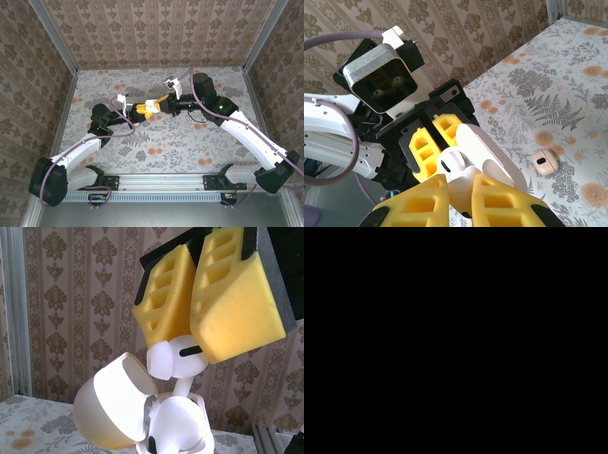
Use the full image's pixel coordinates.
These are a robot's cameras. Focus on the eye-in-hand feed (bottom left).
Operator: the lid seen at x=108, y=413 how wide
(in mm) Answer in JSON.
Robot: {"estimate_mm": 20}
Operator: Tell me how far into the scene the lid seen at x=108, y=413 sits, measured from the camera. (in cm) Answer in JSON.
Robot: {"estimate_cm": 6.2}
